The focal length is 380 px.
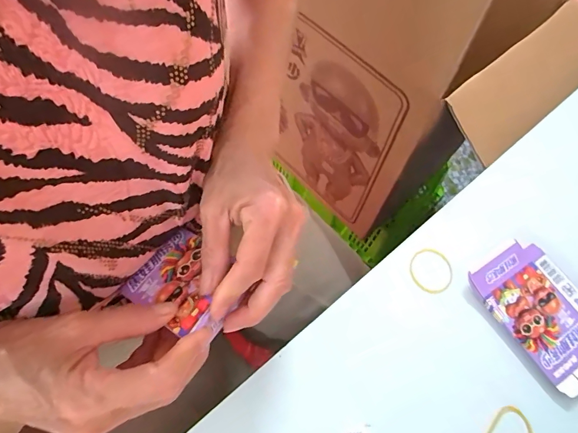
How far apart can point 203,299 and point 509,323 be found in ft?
0.900

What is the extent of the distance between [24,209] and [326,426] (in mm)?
267

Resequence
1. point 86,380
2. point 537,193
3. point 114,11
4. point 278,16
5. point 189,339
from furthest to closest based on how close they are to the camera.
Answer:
point 537,193
point 278,16
point 189,339
point 86,380
point 114,11

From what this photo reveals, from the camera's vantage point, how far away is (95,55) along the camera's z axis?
17.6 cm

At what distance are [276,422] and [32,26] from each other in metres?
0.305

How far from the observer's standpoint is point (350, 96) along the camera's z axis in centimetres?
60.8

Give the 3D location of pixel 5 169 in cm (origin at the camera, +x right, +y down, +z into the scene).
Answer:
(-13.5, -2.3, 18.4)

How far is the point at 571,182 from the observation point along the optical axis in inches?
31.93

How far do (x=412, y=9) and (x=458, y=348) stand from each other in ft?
1.221

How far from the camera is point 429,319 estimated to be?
35.2cm

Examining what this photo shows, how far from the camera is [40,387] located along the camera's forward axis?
0.196 meters

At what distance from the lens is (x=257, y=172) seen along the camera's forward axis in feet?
0.853

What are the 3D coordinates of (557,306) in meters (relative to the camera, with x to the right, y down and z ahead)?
(0.247, 0.083, 0.345)

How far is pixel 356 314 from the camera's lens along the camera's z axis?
355 mm

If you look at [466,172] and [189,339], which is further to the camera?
[466,172]

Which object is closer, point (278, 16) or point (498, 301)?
point (278, 16)

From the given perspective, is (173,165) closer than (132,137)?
No

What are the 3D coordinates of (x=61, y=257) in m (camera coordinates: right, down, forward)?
(-0.130, 0.024, 0.220)

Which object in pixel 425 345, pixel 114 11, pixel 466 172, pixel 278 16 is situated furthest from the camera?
pixel 466 172

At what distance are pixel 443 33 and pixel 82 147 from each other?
1.265 ft

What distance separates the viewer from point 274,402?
1.041ft

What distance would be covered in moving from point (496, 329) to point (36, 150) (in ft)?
1.235

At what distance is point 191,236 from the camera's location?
29.8 cm
